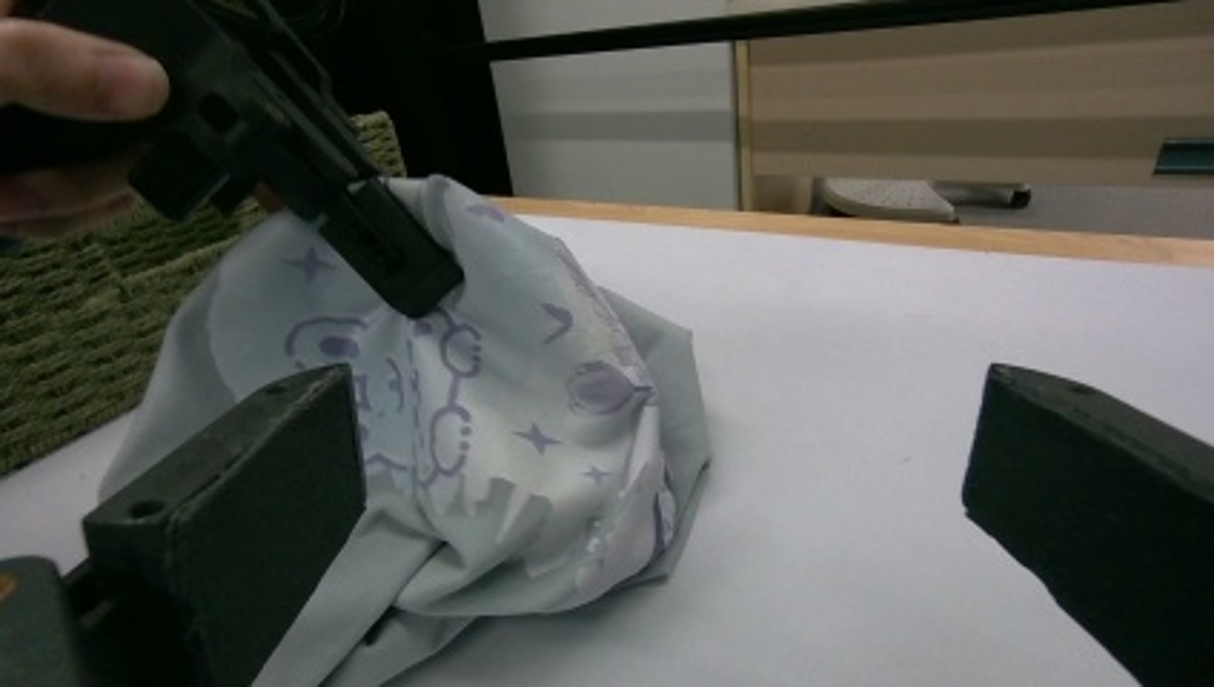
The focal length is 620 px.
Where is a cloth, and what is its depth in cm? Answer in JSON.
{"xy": [528, 390], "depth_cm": 19.7}
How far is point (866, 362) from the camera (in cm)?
31.7
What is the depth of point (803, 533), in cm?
22.9
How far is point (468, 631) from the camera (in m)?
0.214
